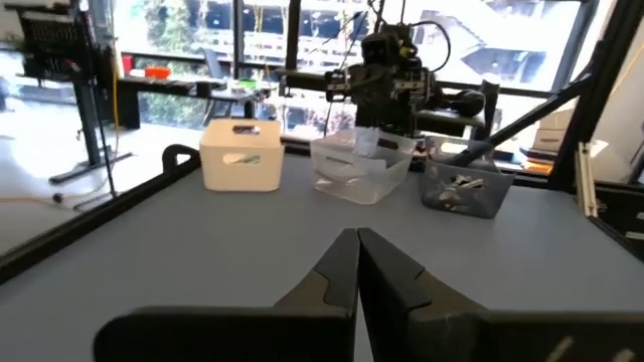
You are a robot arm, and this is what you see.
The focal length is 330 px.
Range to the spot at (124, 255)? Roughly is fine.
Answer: 0.4 m
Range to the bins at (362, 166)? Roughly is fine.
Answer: 0.5 m
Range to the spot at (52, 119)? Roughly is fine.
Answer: 3.1 m
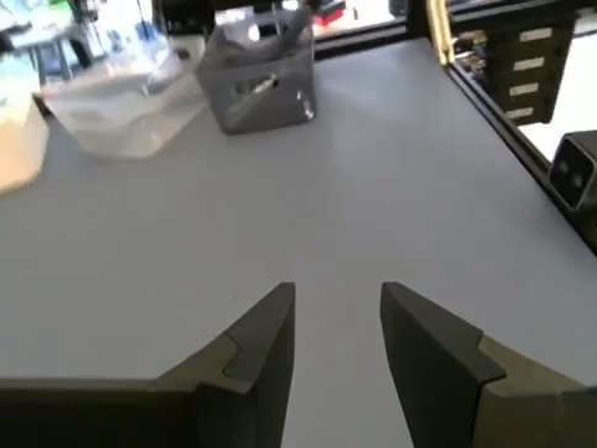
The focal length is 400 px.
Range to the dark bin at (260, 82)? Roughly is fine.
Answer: 0.5 m
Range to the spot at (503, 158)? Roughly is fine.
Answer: 0.4 m
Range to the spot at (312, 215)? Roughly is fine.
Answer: 0.4 m
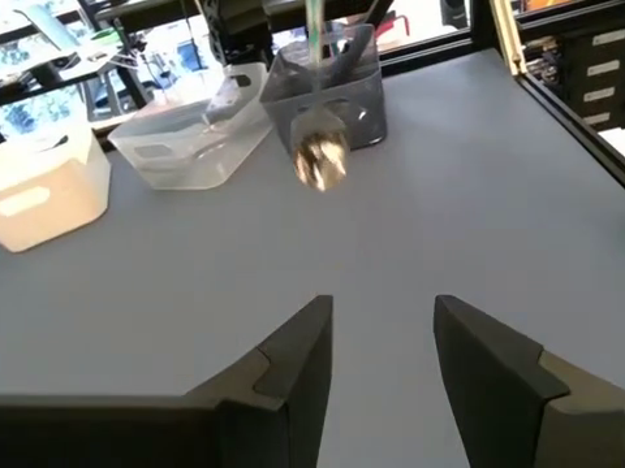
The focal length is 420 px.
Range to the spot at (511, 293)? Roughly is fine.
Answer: 0.3 m
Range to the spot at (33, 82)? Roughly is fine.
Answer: 1.9 m
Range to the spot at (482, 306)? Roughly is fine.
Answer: 0.3 m
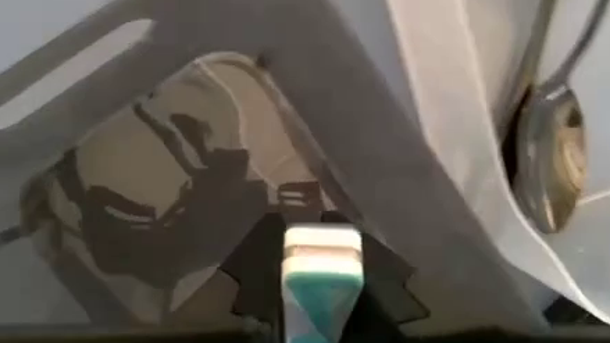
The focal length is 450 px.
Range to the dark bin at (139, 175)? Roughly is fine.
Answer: 0.2 m
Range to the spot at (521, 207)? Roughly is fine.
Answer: 0.2 m
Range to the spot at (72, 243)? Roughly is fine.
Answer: 0.2 m
